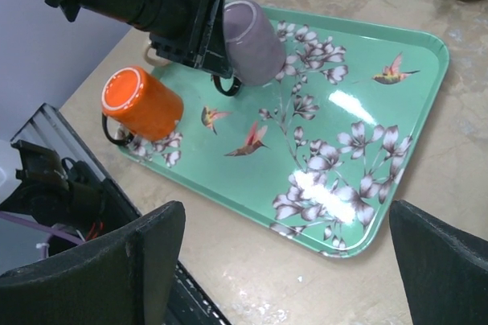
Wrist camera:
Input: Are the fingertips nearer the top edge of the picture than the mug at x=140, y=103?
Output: no
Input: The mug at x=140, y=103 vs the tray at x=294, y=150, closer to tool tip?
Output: the tray
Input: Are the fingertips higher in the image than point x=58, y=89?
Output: no
